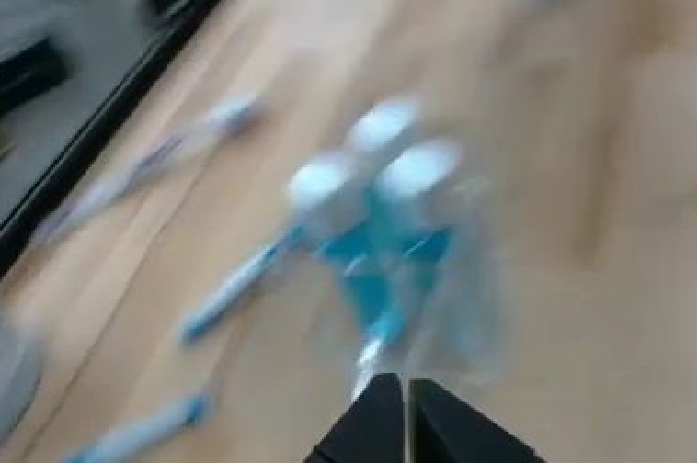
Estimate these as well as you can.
Query: Could you work out how far sideways the hand must move to line up with the toothbrush at (236, 116), in cm? Leave out the unit. Count right as positive.
Result: -9.4
Query: How far ahead of the fingertips, in the direction they point, is the toothbrush at (236, 116), in cm? Leave out the unit.
Result: 35.8
Query: Gripper vs the toothbrush at (236, 116) in the camera picture: move up or move down to point straight at it?
Result: up
